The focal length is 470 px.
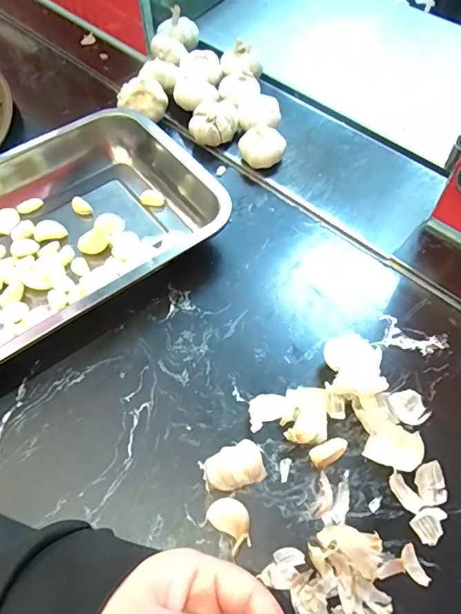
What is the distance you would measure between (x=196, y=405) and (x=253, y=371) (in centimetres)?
5.5

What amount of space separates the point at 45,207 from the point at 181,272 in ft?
0.545

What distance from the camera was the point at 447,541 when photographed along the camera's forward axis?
12.52 inches

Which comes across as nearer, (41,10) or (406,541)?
(406,541)

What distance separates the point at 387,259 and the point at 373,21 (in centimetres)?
48.6

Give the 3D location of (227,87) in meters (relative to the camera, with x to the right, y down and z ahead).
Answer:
(-0.003, -0.246, 0.525)

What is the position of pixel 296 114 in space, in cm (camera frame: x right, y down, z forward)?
(7.5, -22.0, 53.5)

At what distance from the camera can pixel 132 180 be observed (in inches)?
20.33

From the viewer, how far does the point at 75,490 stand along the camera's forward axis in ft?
1.117

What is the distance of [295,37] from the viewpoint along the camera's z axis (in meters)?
0.683

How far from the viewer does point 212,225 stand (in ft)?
1.353

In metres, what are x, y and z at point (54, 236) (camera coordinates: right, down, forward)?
(-0.170, -0.068, 0.452)

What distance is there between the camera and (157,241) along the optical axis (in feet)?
1.497

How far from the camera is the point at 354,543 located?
0.309 meters

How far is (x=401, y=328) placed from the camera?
15.93 inches

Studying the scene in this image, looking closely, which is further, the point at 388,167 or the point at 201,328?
the point at 388,167

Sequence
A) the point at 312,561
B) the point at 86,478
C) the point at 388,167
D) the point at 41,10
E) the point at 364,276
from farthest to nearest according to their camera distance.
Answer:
the point at 41,10, the point at 388,167, the point at 364,276, the point at 86,478, the point at 312,561

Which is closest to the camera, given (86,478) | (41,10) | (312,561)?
(312,561)

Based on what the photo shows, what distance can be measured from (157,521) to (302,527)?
102 mm

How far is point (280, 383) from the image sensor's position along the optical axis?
0.384m

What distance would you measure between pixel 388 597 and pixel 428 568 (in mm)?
34

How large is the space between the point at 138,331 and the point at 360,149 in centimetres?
31.0

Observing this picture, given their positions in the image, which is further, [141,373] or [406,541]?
[141,373]
